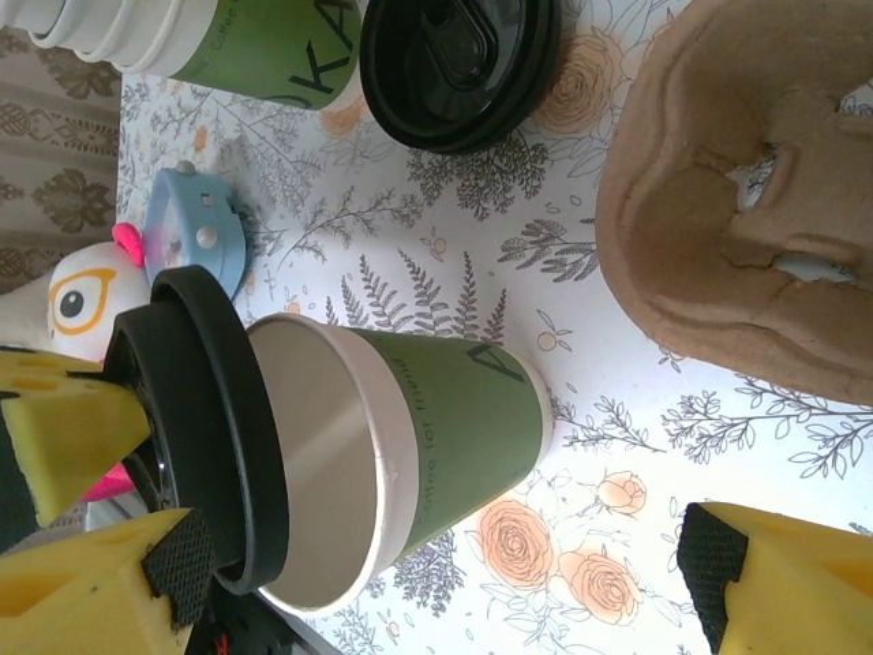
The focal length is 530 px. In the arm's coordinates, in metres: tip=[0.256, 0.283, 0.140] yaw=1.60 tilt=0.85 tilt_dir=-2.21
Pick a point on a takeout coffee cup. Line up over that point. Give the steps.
Takeout coffee cup: at (465, 422)
Going straight down, the gripper lands at: (682, 434)
Offset right in the picture ≈ -0.042 m
Offset up in the picture ≈ 0.010 m
Picture right, in the arm's axes = (cos(yaw), sin(yaw)) = (cos(1.60), sin(1.60)) = (-0.029, 1.000)
Picture up, in the arm's axes = (-sin(yaw), cos(yaw)) = (-1.000, -0.029)
Move = offset right * picture right + offset up * picture up = -0.042 * (-0.029, 1.000) + 0.010 * (-1.000, -0.029) = (-0.009, -0.042) m
New position = tip + move = (0.256, 0.283) + (-0.009, -0.042) = (0.247, 0.241) m
Length of the move = sqrt((-0.009)^2 + (-0.042)^2) = 0.043 m
Lined up before the move (within 0.02 m)? 0.043 >= 0.02, so no
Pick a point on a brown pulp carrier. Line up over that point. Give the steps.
Brown pulp carrier: at (750, 205)
Going straight down, the gripper lands at: (682, 434)
Offset right in the picture ≈ 0.024 m
Offset up in the picture ≈ 0.077 m
Picture right, in the arm's axes = (cos(yaw), sin(yaw)) = (cos(1.60), sin(1.60)) = (-0.029, 1.000)
Picture up, in the arm's axes = (-sin(yaw), cos(yaw)) = (-1.000, -0.029)
Move = offset right * picture right + offset up * picture up = 0.024 * (-0.029, 1.000) + 0.077 * (-1.000, -0.029) = (-0.078, 0.022) m
New position = tip + move = (0.256, 0.283) + (-0.078, 0.022) = (0.178, 0.305) m
Length of the move = sqrt((-0.078)^2 + 0.022^2) = 0.081 m
Lined up before the move (within 0.02 m)? 0.081 >= 0.02, so no
